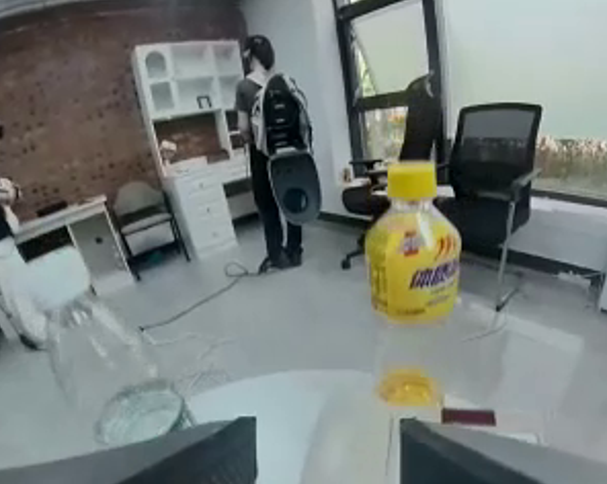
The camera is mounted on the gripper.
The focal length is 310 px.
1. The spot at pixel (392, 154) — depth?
276 cm
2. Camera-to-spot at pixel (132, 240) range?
288 cm
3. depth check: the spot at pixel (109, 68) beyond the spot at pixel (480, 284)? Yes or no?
Yes
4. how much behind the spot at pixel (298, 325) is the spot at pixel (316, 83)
106 cm
